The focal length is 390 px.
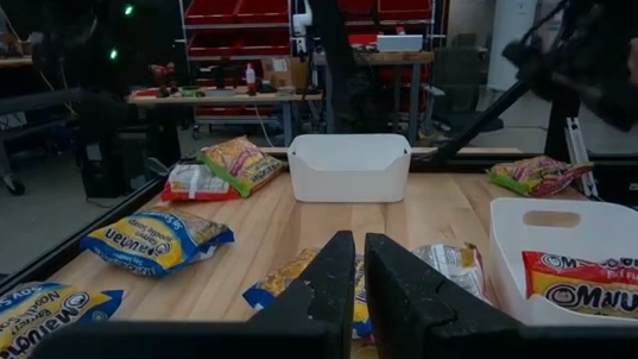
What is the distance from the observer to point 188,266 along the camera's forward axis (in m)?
0.462

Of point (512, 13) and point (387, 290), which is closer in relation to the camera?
point (387, 290)

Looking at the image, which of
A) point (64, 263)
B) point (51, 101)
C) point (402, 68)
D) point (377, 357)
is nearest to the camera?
point (377, 357)

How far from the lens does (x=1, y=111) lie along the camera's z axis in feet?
10.877

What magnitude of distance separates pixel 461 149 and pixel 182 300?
2.108ft

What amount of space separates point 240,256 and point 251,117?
3550 mm

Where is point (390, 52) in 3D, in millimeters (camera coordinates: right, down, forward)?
(500, -884, 2683)

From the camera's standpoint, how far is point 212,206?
0.630 meters

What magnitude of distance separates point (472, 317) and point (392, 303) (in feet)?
0.068

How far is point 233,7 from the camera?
478.8 centimetres

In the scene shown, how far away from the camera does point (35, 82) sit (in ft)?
11.986

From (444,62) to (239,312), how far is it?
11.227 feet

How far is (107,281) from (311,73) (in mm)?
2726

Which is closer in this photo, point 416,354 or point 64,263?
point 416,354

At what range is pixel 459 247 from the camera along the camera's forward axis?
1.238 feet

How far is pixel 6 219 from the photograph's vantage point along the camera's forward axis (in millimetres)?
2843

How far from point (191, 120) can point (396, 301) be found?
14.965 ft

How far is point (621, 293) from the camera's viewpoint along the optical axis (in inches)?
9.79

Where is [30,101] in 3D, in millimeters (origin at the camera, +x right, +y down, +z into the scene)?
(-2542, -685, 3433)

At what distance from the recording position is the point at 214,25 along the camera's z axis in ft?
15.716

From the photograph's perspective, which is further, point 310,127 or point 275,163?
point 310,127

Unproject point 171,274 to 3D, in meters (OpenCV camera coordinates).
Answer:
(-0.170, 0.109, 0.447)

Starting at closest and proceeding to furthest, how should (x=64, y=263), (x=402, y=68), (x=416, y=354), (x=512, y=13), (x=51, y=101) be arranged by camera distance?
(x=416, y=354)
(x=64, y=263)
(x=402, y=68)
(x=51, y=101)
(x=512, y=13)
